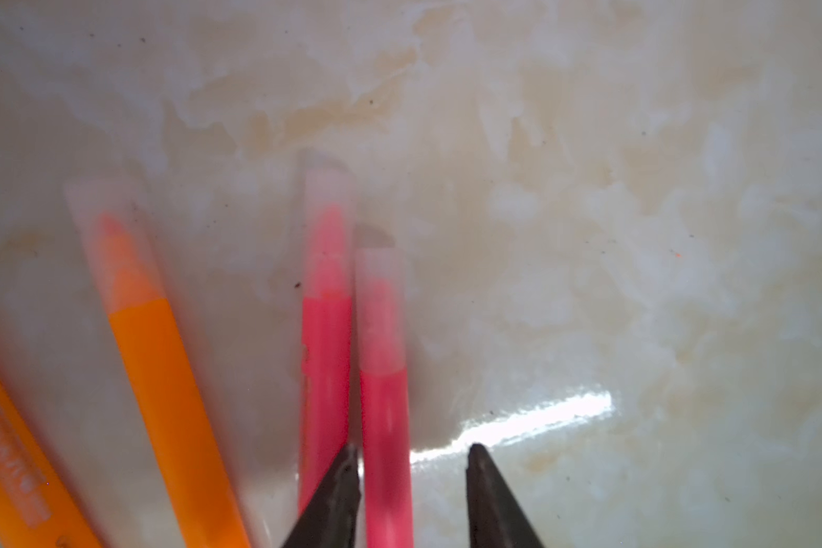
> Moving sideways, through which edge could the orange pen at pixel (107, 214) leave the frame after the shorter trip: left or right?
left
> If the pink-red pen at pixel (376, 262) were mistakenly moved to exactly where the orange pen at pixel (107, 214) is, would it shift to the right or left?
left
